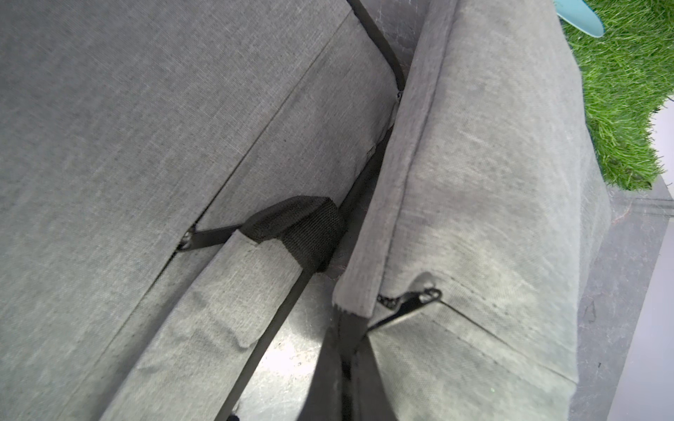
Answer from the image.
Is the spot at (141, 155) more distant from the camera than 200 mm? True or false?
false

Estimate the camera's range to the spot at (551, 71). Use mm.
about 123 mm

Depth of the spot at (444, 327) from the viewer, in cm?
about 8.7 cm

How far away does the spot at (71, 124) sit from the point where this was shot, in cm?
about 9.1 cm

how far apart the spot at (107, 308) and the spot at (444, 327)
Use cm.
about 13.9 cm

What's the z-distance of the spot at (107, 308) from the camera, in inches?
about 4.0 in

